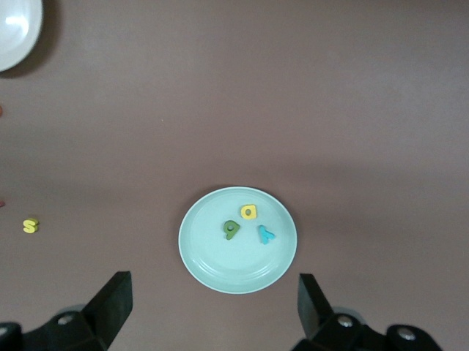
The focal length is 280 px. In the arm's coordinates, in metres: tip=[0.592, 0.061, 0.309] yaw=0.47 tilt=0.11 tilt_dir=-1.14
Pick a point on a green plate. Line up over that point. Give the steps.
Green plate: at (212, 263)
Going straight down, the gripper lands at: (228, 170)
Error right in the picture ≈ -0.030 m
Error up in the picture ≈ -0.170 m
Picture right, in the arm's axes = (cos(yaw), sin(yaw)) = (cos(0.47), sin(0.47)) = (0.892, 0.453)
Picture up, in the arm's axes = (-sin(yaw), cos(yaw)) = (-0.453, 0.892)
Move = error right × picture right + error up × picture up = -0.030 × (0.892, 0.453) + (-0.170) × (-0.453, 0.892) = (0.050, -0.165) m
Goal = tip + move = (0.592, 0.061) + (0.050, -0.165) = (0.642, -0.104) m
Length of the move = √(0.050² + (-0.165)²) = 0.172 m
Lined up before the move (within 0.02 m)? 0.172 ≥ 0.02, so no
